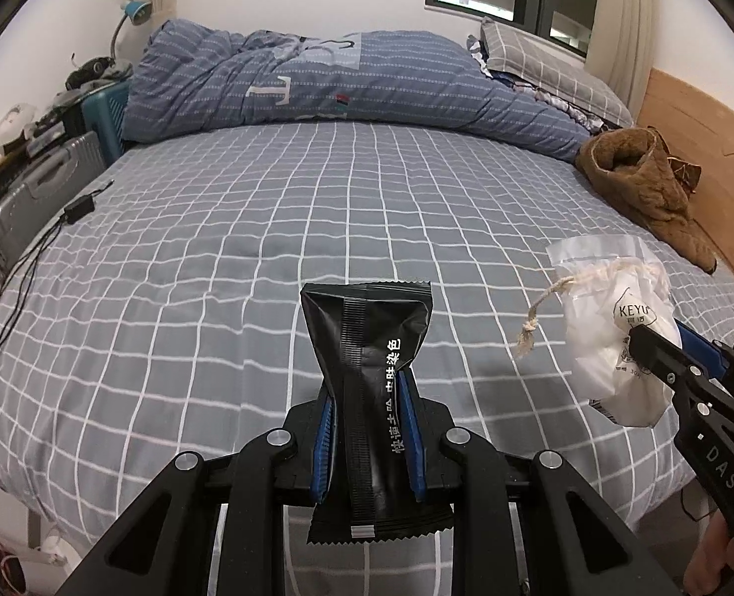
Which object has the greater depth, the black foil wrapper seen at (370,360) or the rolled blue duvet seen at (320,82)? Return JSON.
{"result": "rolled blue duvet"}
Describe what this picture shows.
A gripper holds a black packet over a bed with a grey checked sheet, while another gripper on the right holds a white pouch tied with string.
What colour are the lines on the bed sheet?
White
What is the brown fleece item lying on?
The bed
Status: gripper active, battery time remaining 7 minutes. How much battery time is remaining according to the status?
There are 7 minutes of battery time remaining.
